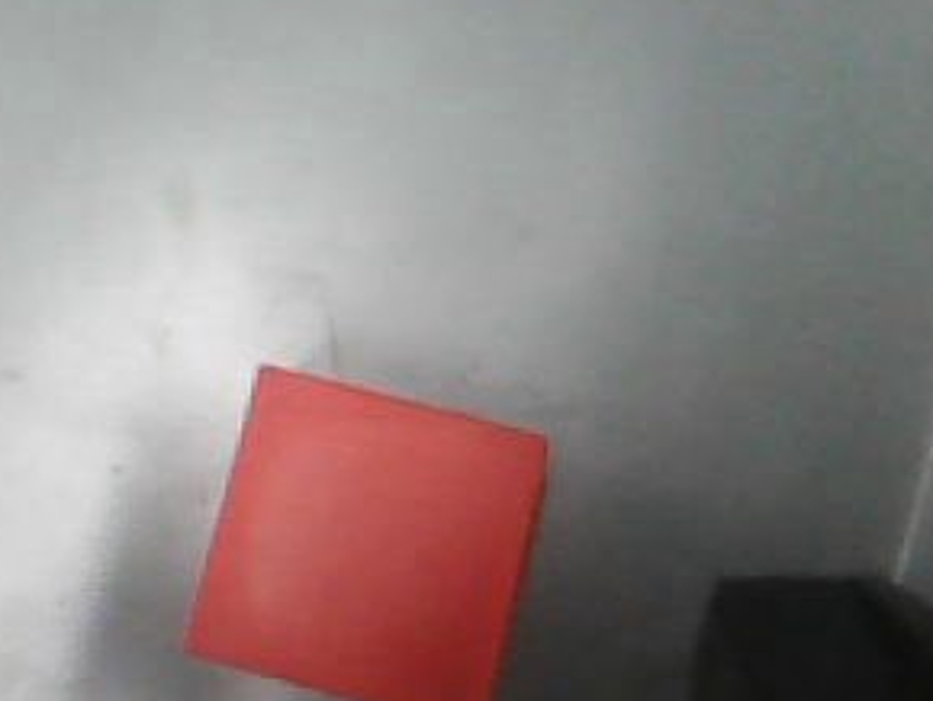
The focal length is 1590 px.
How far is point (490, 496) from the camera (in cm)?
18.0
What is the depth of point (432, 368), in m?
0.22
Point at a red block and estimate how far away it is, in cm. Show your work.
Location: (365, 573)
Endpoints: (224, 507), (519, 587)
Apparent size = √((519 − 224)² + (587 − 507)²) = 306 px
Physical size ≈ 3.4 cm
Distance = focal length × physical size ÷ apparent size = 1590 × 3.4 ÷ 306 = 17.7 cm
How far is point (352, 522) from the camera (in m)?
0.18
